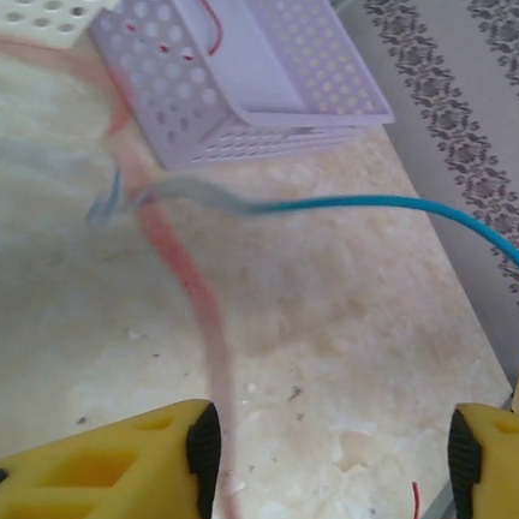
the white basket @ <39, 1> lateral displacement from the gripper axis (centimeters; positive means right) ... -15.8
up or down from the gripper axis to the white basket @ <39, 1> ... up
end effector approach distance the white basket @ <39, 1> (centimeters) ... 21.2
